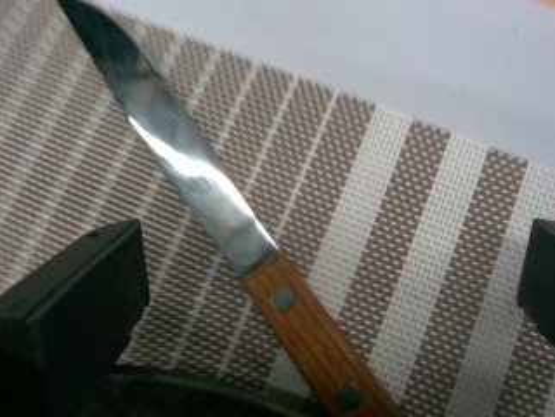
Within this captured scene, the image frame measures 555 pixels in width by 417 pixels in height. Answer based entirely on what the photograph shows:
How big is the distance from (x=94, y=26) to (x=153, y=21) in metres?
0.02

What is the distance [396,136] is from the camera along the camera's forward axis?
0.347ft

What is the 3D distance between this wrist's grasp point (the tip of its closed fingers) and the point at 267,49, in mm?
59

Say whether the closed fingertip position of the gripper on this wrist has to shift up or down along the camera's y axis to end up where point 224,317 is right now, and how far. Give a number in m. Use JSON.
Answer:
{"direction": "down", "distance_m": 0.020}

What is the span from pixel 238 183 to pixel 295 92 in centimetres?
3.1

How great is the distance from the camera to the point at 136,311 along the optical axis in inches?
3.21

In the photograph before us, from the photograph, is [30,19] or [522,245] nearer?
[522,245]

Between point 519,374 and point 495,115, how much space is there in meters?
0.07

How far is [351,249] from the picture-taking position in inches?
4.00

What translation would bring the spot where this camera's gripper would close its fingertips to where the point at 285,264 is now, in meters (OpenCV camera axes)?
(-0.012, 0.006, -0.014)

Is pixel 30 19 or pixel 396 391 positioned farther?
pixel 30 19

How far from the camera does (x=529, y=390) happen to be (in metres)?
0.09

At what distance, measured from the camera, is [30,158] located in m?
0.11

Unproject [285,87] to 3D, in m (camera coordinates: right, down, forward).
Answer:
(0.002, -0.035, 0.111)

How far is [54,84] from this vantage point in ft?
0.38

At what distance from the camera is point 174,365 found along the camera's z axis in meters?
0.10

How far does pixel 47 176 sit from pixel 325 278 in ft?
0.28

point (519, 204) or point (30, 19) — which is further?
point (30, 19)

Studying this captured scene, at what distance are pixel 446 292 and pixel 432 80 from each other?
6.1 centimetres

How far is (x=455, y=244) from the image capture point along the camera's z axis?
0.327ft

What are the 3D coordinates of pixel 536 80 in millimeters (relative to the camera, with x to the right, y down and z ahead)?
(76, -37, 106)

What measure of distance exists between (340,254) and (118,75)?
0.277 ft

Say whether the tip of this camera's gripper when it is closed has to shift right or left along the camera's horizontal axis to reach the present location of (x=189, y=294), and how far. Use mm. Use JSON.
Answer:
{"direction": "left", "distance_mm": 38}

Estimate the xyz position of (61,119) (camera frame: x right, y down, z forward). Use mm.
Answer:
(-64, -27, 114)

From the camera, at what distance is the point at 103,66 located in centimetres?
11.6
